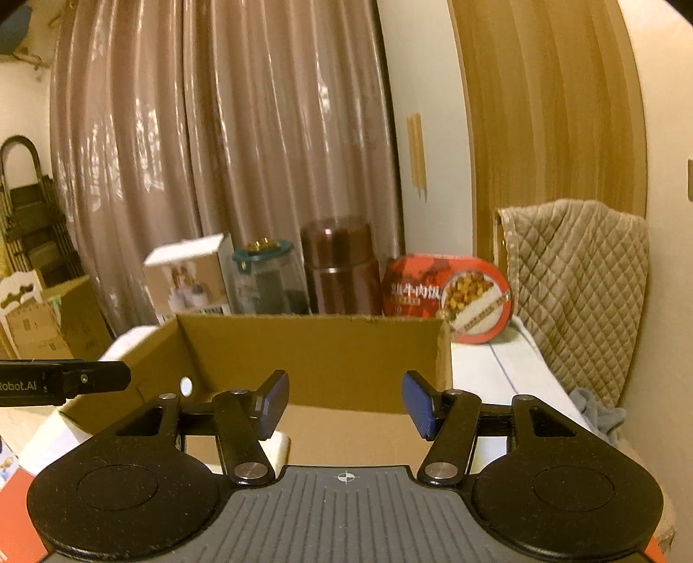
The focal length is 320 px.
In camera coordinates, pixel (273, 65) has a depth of 1.089 m.
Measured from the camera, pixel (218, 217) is 1.306 m away.
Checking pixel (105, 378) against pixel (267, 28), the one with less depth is pixel (105, 378).
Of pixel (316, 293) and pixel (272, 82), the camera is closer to pixel (316, 293).
